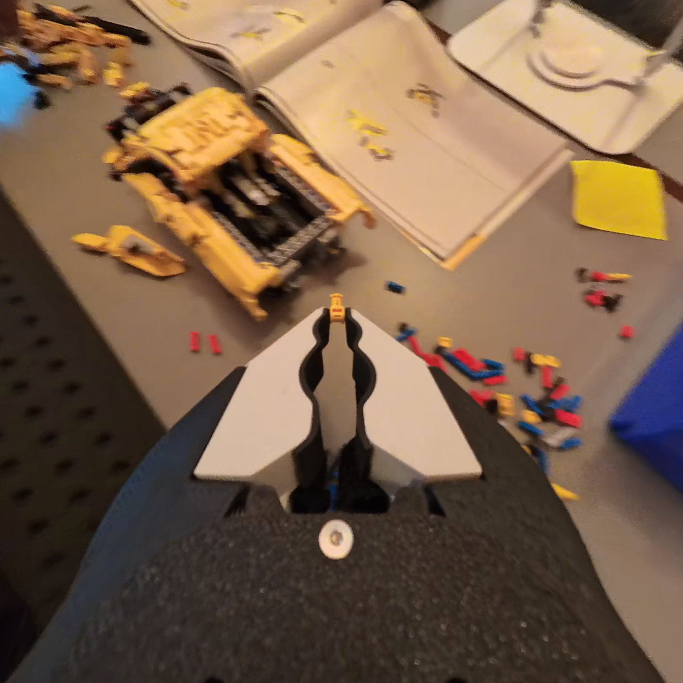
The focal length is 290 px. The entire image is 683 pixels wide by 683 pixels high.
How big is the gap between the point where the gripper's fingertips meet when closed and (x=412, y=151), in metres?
0.222

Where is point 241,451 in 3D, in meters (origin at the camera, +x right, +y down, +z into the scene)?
(-0.024, 0.026, 0.068)

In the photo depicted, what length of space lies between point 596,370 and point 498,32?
39.2 centimetres

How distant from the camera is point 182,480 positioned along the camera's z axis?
0.205 feet

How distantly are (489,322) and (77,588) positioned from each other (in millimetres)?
251

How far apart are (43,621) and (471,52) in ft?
1.900

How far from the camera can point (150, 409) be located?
205 mm

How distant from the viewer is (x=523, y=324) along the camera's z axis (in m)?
0.229

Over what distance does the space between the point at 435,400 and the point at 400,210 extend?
22.5 centimetres

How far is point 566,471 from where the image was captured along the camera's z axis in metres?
0.198

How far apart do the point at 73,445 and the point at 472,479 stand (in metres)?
0.230

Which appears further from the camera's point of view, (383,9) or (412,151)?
(383,9)

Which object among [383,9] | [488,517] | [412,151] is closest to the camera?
[488,517]

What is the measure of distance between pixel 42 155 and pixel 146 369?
0.248 metres

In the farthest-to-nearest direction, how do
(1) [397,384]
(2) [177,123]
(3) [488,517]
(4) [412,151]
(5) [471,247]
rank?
(4) [412,151] → (5) [471,247] → (2) [177,123] → (1) [397,384] → (3) [488,517]

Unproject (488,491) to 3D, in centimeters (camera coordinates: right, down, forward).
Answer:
(3.1, 3.2, 6.0)

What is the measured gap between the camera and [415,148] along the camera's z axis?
28.0 centimetres

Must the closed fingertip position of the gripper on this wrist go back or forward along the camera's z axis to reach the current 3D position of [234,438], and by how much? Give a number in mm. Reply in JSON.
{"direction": "back", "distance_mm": 81}

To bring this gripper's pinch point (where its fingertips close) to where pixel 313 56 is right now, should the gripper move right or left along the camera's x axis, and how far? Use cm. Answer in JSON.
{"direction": "left", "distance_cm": 2.7}

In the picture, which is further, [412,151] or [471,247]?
[412,151]

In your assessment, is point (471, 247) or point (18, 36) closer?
point (471, 247)

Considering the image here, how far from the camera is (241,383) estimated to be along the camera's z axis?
3.50 inches

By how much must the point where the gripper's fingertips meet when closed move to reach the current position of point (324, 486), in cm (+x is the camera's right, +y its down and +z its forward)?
(-1.0, 11.1, 3.9)

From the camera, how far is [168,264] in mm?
239

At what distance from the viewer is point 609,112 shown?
0.293 metres

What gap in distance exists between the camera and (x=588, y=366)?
220mm

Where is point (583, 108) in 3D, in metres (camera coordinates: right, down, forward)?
(0.249, -0.239, 0.294)
